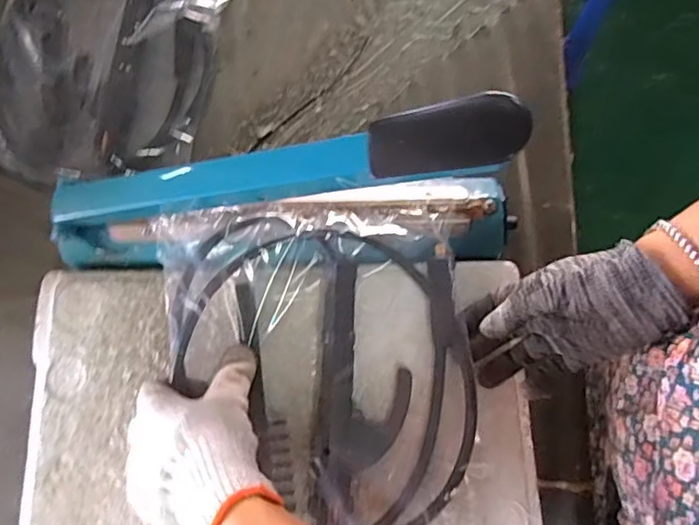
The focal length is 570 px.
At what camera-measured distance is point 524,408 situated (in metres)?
0.462

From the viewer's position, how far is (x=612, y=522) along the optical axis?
0.451 meters

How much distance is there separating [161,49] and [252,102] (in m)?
0.109

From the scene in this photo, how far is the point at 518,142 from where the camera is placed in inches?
12.76

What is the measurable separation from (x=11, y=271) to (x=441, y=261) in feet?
1.332

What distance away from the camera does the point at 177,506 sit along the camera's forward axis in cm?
35.0

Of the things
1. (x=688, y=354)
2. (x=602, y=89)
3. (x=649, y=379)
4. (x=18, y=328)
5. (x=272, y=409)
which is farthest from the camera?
(x=602, y=89)

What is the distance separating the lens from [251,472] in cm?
34.4

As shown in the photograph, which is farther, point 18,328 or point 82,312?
point 18,328

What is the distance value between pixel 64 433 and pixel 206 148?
287 mm

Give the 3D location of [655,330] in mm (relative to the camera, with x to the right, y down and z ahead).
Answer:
(196, 42, 379)

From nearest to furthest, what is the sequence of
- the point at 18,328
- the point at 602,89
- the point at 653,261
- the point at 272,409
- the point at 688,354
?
the point at 688,354, the point at 653,261, the point at 272,409, the point at 18,328, the point at 602,89

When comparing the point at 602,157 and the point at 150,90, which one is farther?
the point at 602,157

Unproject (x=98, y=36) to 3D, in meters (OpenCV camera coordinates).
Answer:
(-0.268, -0.241, 0.574)

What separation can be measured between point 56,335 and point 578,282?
1.327 feet

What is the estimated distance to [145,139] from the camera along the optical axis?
21.57 inches

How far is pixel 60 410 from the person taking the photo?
452 mm

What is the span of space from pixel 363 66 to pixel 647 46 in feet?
3.876

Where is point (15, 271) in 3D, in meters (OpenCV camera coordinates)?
(-0.323, 0.009, 0.531)

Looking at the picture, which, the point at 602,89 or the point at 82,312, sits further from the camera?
the point at 602,89

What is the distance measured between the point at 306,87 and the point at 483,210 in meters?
0.239

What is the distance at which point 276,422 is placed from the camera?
44.4cm

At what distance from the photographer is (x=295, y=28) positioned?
0.606 metres
